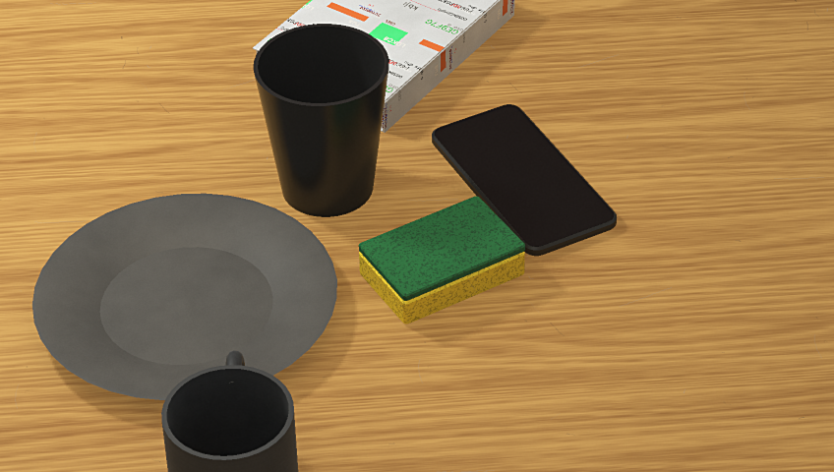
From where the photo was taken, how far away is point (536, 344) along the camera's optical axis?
153.5 cm

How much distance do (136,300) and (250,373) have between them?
184 millimetres

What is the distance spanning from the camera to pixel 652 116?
171.1 cm

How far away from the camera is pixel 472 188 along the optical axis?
64.84 inches

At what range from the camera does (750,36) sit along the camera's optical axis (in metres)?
1.781

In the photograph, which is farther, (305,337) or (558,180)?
(558,180)

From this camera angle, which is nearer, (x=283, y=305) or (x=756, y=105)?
(x=283, y=305)

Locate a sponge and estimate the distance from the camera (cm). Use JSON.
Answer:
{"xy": [442, 259], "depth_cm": 155.7}

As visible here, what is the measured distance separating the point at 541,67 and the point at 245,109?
0.221 meters

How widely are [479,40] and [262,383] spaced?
0.452m

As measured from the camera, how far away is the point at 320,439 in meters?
1.475

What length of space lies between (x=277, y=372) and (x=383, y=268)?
106 mm

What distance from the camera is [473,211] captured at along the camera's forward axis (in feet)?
5.224

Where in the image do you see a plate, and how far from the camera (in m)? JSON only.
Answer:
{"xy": [183, 292], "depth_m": 1.571}

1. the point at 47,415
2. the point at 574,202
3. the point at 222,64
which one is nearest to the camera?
the point at 47,415

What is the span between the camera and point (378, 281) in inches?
61.49

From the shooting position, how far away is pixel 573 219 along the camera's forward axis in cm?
161.4

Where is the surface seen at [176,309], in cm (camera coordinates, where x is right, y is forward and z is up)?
(-15.8, 155.9, -4.8)

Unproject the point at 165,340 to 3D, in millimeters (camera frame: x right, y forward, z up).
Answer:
(-162, 1537, -68)
